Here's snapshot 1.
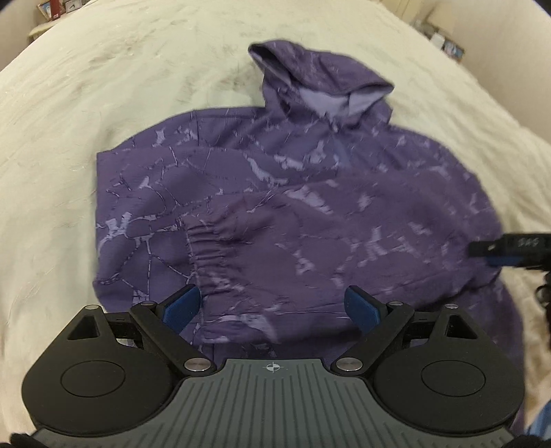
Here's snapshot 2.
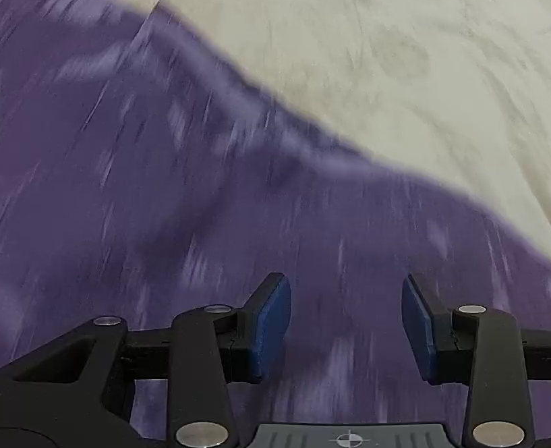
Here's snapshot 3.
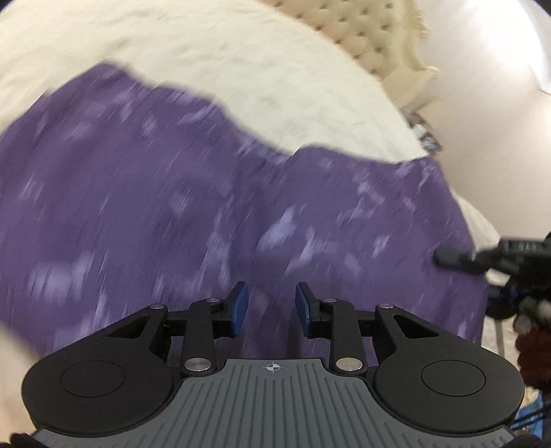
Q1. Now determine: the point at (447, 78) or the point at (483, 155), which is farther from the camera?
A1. point at (483, 155)

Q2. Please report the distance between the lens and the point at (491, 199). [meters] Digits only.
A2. 1.470

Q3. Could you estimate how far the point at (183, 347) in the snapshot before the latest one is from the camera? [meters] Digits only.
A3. 0.092

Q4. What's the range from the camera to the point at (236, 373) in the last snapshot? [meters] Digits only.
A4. 0.062

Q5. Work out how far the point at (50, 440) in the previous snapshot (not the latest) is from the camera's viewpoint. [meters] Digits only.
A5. 0.064

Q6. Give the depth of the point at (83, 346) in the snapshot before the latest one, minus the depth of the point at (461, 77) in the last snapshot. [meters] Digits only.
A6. -1.169

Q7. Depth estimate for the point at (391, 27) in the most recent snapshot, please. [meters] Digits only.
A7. 1.124

